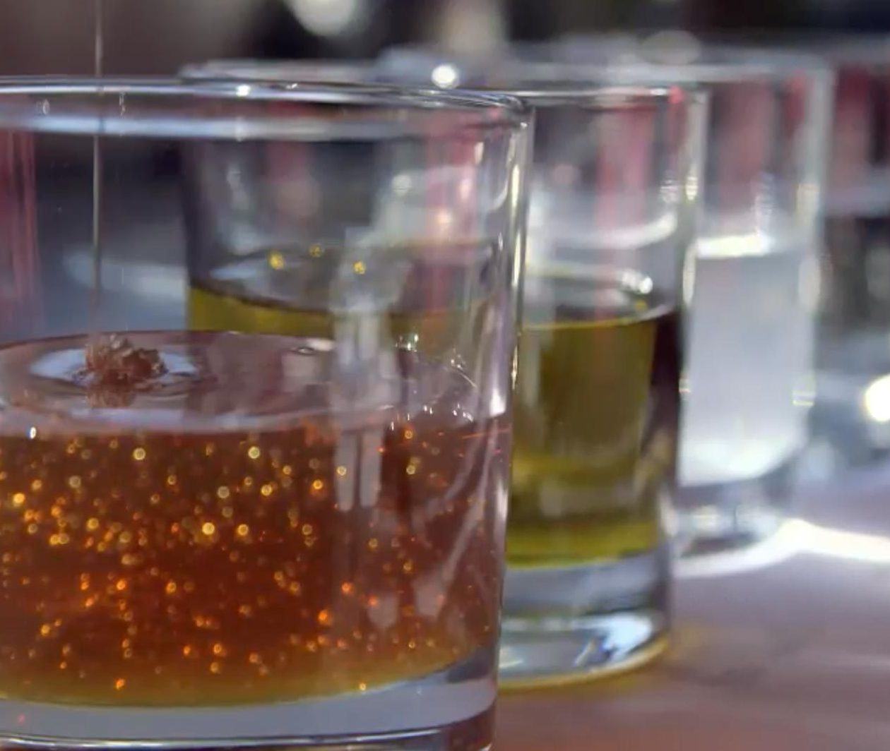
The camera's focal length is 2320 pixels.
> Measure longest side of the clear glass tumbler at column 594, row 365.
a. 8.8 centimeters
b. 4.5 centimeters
a. 8.8 centimeters
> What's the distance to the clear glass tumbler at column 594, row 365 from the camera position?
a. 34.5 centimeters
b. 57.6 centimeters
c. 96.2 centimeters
a. 34.5 centimeters
